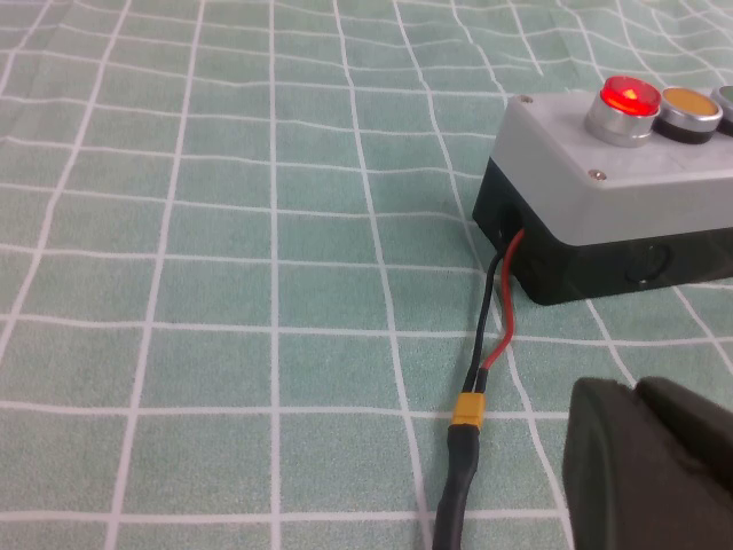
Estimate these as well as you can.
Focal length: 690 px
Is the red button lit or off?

The red button looks lit.

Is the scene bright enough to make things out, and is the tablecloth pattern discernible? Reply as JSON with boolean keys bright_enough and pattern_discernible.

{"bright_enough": true, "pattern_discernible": true}

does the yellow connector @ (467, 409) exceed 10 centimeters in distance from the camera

yes

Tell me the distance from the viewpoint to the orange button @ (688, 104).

about 31.0 centimeters

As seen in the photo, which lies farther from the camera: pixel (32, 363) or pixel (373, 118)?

pixel (373, 118)

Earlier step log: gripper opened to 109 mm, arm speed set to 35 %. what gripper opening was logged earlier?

109 mm

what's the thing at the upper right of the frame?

grey and black push-button box

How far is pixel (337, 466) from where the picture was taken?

about 24.8 centimeters

